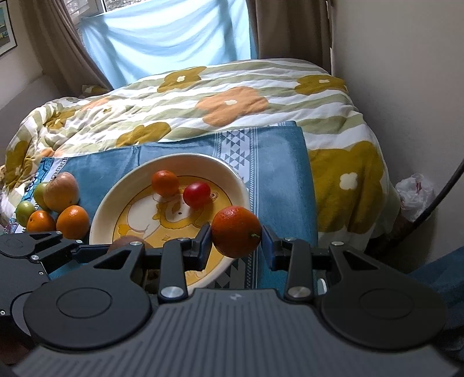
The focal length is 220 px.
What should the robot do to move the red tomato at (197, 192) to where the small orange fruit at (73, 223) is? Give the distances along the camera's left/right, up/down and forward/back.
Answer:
left 18.2 centimetres / down 4.6 centimetres / back 1.7 centimetres
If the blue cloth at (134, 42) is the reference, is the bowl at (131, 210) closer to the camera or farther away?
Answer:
closer
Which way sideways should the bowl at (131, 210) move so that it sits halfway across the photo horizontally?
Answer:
right
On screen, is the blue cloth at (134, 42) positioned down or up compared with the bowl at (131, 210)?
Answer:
up
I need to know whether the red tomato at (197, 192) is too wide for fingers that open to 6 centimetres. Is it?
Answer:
no
